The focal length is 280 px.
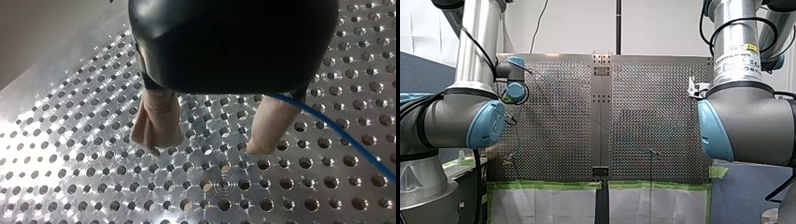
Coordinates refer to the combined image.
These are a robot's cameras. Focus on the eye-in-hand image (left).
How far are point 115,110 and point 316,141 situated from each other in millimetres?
174

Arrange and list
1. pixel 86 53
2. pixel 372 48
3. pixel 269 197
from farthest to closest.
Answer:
pixel 86 53, pixel 372 48, pixel 269 197

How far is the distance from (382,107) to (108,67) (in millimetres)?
246

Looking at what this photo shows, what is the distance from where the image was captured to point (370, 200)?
0.175 m

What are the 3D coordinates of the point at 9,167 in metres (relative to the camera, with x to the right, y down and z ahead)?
(-0.177, 0.043, 0.263)

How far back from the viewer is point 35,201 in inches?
9.38

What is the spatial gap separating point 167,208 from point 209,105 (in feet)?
0.291

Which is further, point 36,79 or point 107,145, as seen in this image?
point 36,79

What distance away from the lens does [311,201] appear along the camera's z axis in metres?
0.183

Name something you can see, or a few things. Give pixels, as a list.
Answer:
- blue cable [335,130]

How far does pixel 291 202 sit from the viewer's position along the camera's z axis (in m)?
0.186

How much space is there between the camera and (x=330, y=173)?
0.619 feet

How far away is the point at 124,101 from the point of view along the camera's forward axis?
266 millimetres

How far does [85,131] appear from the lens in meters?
0.261

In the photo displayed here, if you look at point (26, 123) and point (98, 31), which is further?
point (98, 31)

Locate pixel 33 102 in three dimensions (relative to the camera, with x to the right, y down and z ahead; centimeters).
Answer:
(-17.5, -1.9, 29.7)

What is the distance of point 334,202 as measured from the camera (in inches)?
7.07

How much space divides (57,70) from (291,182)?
268mm
